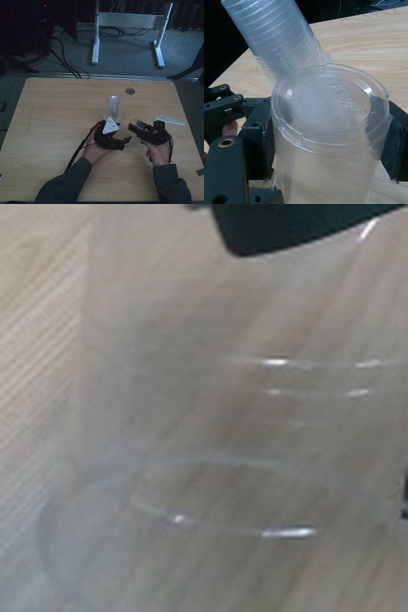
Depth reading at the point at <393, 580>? Looks like 19.8 cm.
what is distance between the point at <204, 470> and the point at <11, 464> Around 5.6 cm.
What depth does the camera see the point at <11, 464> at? Roughly 20.6 cm.
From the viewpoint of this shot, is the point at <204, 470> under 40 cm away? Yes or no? yes
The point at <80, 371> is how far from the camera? Around 23.4 cm.
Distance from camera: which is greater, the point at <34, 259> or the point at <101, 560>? It's the point at <34, 259>.
